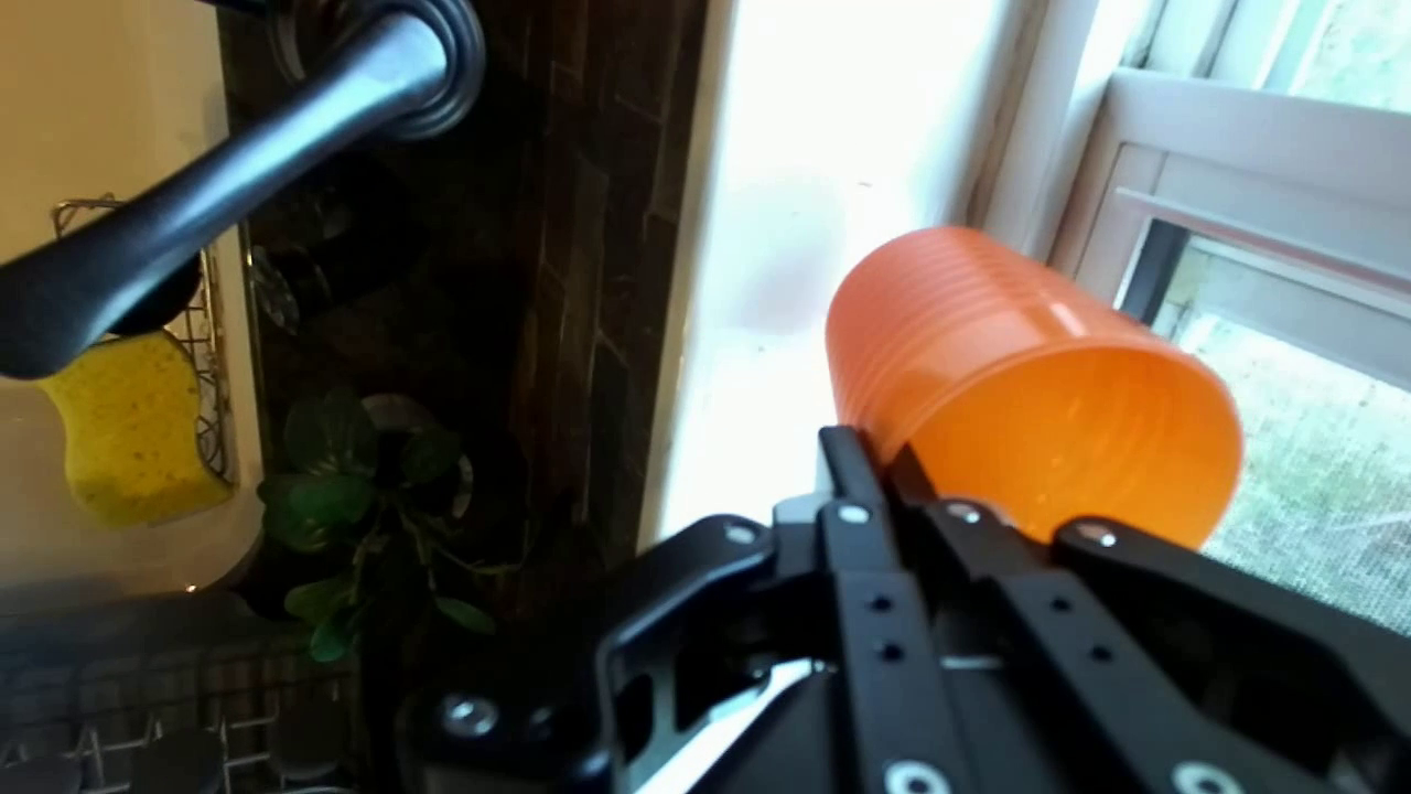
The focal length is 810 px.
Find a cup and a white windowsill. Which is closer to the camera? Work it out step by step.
Cup: at (937, 303), depth ~ 17.0 cm
White windowsill: at (761, 332), depth ~ 23.9 cm
Depths: 17.0 < 23.9
Closer to the camera: cup
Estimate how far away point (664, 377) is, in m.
0.243
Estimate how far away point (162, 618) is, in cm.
46.9
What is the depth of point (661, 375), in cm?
24.4
